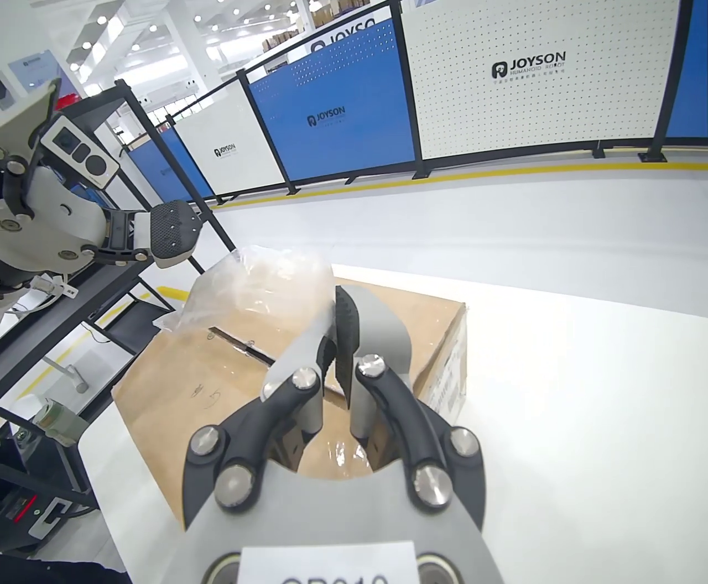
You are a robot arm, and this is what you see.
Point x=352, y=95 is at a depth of 82.3 inches.
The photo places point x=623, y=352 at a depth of 11.3 inches.
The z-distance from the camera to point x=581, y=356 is 11.8 inches.
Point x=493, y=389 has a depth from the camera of 12.3 inches.
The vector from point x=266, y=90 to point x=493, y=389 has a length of 115.7 inches.
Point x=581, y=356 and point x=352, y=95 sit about 95.7 inches from each other.
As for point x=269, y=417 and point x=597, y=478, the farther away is point x=597, y=478.
